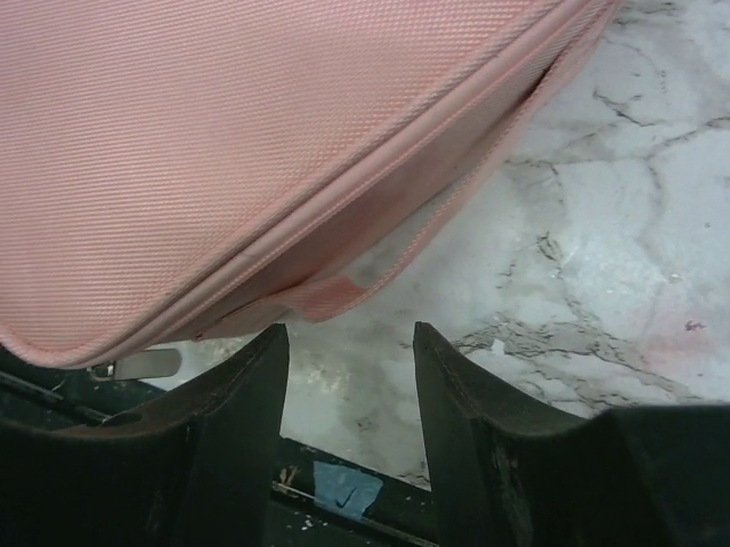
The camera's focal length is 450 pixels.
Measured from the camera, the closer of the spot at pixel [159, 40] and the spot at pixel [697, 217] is the spot at pixel [159, 40].
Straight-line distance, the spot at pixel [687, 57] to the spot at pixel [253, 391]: 23.0 cm.
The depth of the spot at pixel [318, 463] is 22.6 cm.
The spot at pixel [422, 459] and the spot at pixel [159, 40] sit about 19.2 cm from each other.
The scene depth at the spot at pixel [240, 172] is 11.9 cm.
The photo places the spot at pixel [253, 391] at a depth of 10.3 cm.
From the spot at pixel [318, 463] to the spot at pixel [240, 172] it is 16.3 cm.
